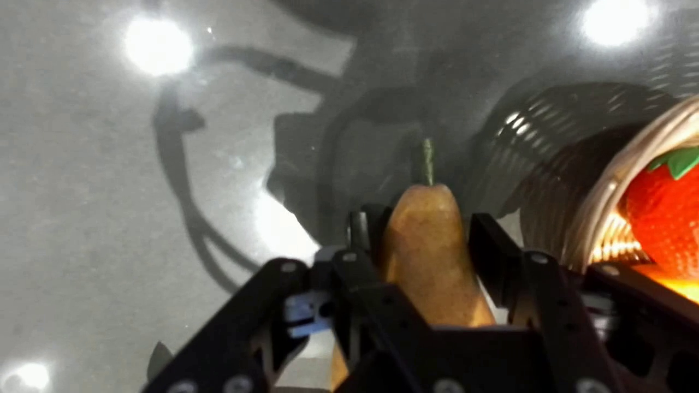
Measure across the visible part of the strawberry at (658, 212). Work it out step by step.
Physical size ≈ 4.1 cm
Edge pixels: (658, 156), (658, 265)
Size in pixels = 265 − 156 = 109 px
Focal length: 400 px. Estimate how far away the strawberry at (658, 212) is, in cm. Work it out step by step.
Depth = focal length × physical size ÷ size in pixels = 400 × 4.1 ÷ 109 = 15.0 cm
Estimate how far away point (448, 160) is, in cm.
17.5
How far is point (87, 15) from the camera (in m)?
0.153
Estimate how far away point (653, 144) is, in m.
0.142
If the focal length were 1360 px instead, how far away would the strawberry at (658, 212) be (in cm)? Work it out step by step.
Depth = focal length × physical size ÷ size in pixels = 1360 × 4.1 ÷ 109 = 51.2 cm
